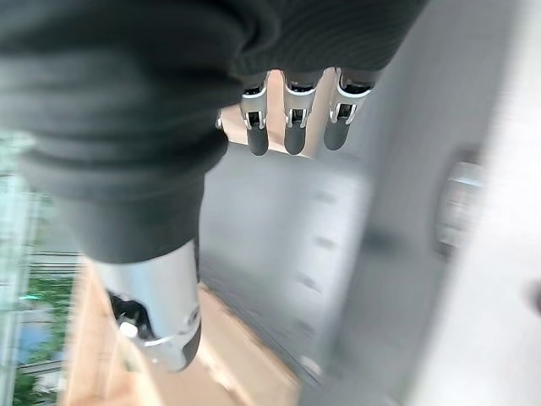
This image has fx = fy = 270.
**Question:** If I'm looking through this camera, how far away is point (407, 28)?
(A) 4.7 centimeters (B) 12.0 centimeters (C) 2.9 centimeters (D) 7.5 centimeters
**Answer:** (D) 7.5 centimeters

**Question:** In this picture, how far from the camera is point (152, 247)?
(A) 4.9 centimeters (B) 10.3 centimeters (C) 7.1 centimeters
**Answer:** (C) 7.1 centimeters

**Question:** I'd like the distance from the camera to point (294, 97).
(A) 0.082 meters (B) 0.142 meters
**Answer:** (B) 0.142 meters

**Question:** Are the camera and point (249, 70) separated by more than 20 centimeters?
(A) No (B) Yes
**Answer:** (A) No

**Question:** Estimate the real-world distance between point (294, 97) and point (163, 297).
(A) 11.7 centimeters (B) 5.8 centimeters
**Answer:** (A) 11.7 centimeters

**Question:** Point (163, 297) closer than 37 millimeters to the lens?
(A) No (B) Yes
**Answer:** (A) No

